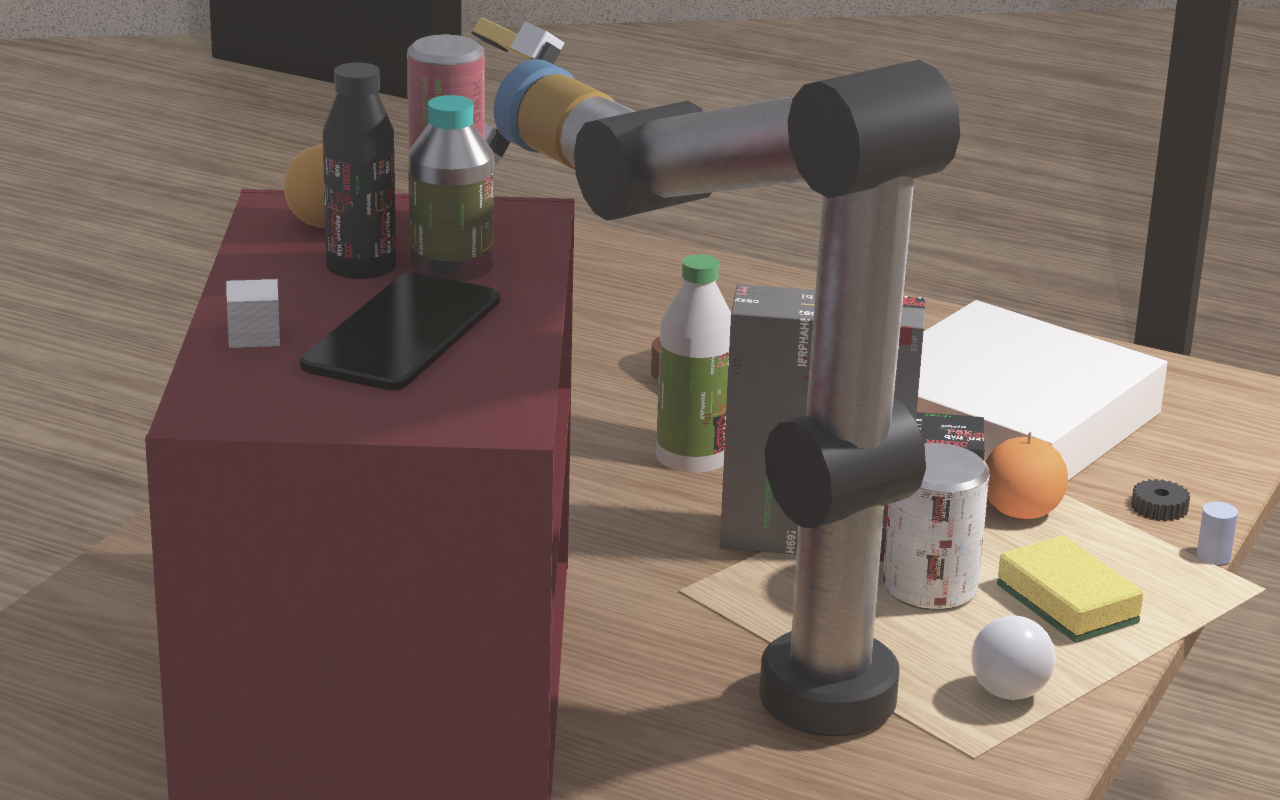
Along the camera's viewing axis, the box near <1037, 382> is 7.3 feet out.
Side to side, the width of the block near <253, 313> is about 0.1 feet.
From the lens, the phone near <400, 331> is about 5.5 feet away.
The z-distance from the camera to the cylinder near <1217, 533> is 6.8 feet.
